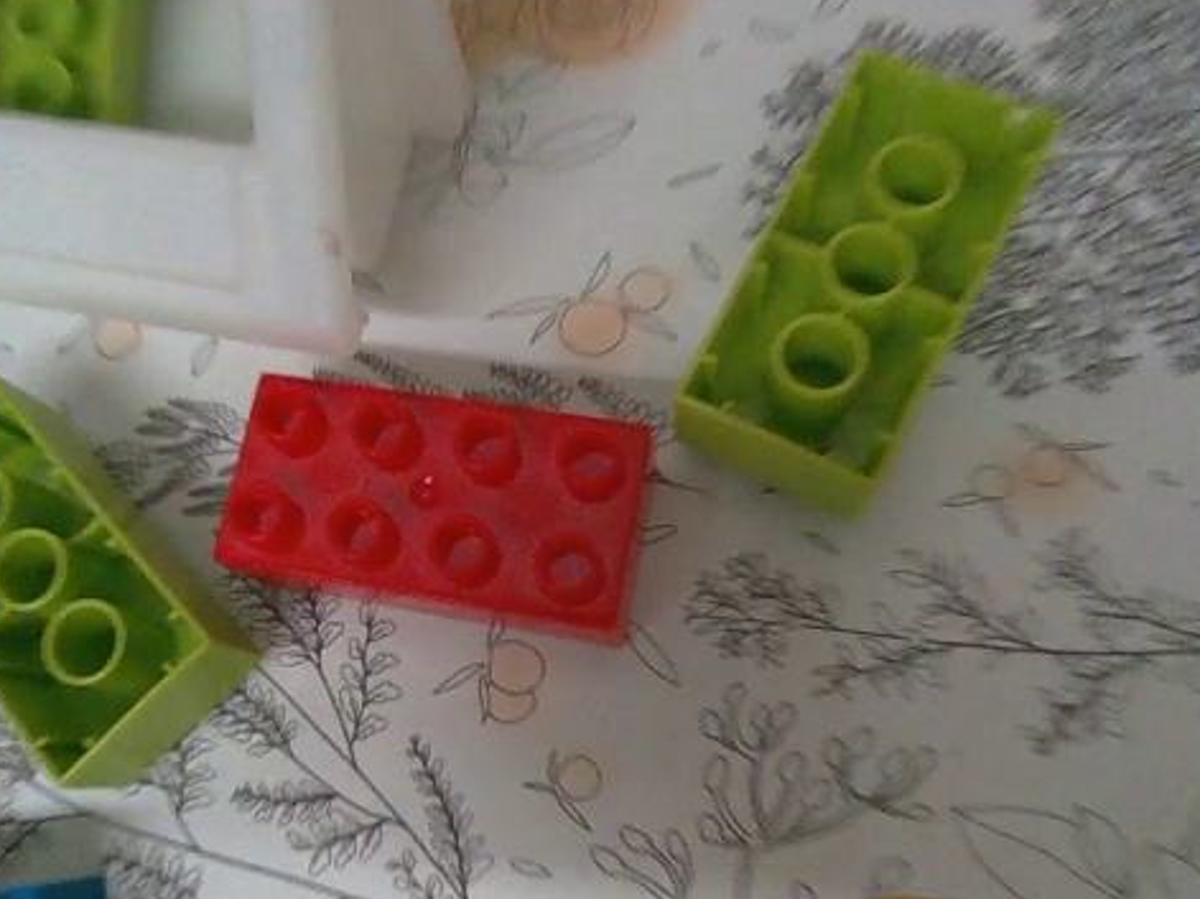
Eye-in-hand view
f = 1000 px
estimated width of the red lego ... 31mm
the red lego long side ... 63mm
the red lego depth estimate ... 149mm
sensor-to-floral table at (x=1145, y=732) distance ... 147mm
